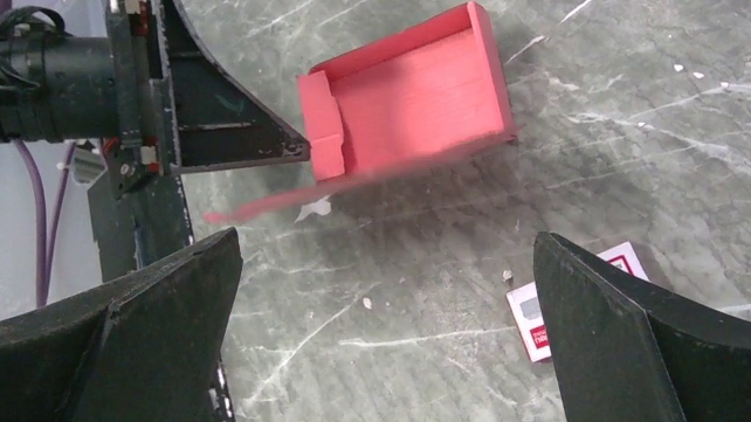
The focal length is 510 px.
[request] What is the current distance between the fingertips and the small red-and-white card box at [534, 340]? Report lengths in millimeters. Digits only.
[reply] 142
